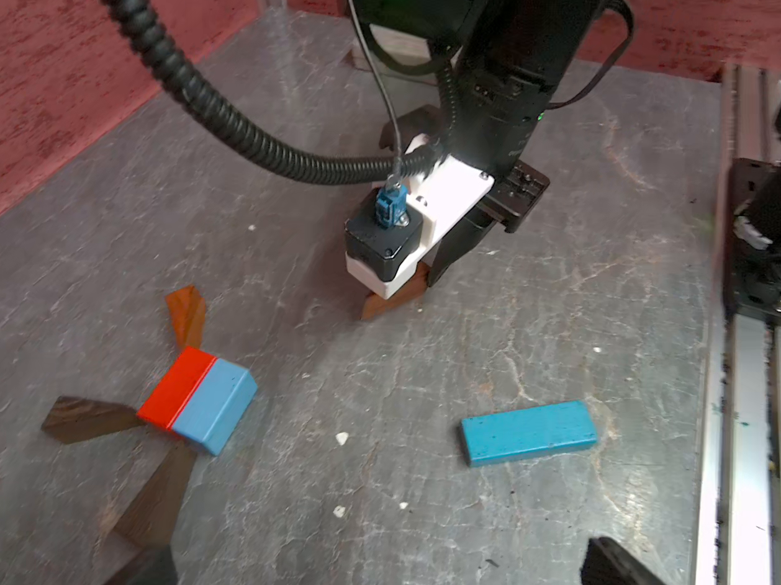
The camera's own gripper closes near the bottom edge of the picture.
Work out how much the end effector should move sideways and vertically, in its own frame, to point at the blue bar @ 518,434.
right: 9.7 cm; down: 10.9 cm
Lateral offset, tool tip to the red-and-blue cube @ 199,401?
left: 13.0 cm
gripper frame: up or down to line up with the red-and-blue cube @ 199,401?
down
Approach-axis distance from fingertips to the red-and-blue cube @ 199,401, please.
approx. 18.5 cm
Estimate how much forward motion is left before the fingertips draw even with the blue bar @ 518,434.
approx. 16.6 cm
